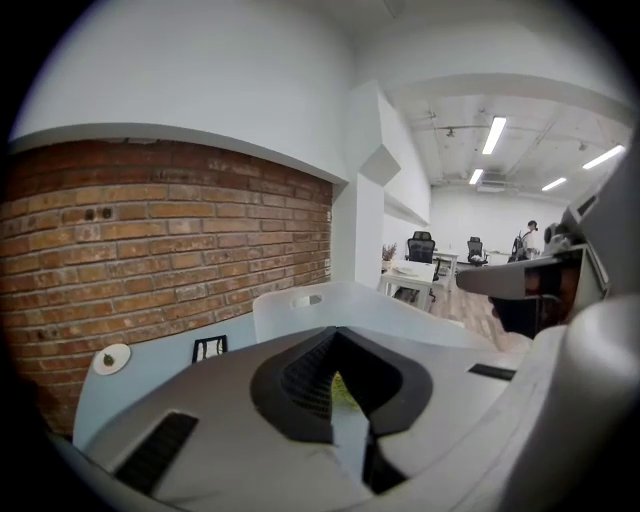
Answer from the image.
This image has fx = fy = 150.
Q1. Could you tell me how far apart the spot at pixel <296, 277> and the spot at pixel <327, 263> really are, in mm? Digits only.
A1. 254

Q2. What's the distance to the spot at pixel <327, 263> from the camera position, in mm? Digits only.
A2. 976

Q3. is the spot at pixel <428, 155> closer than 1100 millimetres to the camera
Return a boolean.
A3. false

